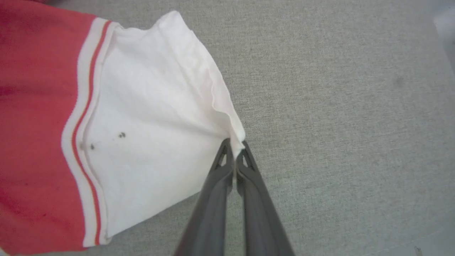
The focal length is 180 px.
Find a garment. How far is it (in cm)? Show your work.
Position in the image: (119, 117)
Endpoints: (122, 27), (122, 230)
Size in pixels = 230 - 27 = 203 px
Physical size ≈ 15.0 cm
Distance from the camera = focal length * physical size / size in pixels = 180 * 15.0 / 203 = 13.3 cm
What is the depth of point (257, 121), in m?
0.136
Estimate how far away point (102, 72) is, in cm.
12.5
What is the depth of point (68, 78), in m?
0.122
